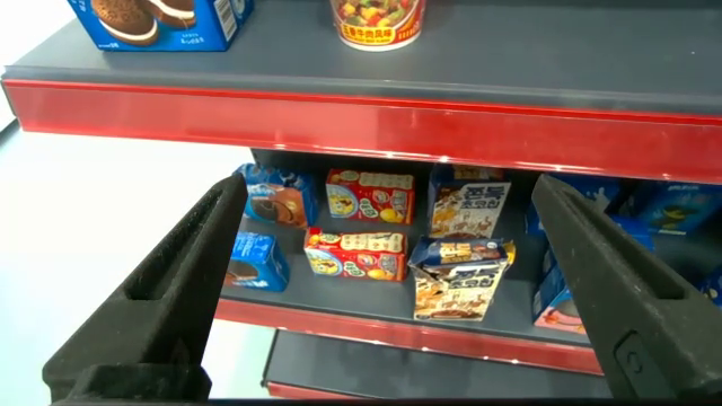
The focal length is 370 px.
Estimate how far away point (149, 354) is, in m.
0.07
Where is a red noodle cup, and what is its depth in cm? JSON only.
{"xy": [377, 23], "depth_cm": 24.3}
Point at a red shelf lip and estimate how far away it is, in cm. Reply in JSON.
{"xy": [627, 144], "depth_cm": 21.7}
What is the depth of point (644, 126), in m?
0.21
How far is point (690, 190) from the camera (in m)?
0.51
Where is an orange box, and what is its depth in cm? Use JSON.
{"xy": [359, 255], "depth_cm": 52.7}
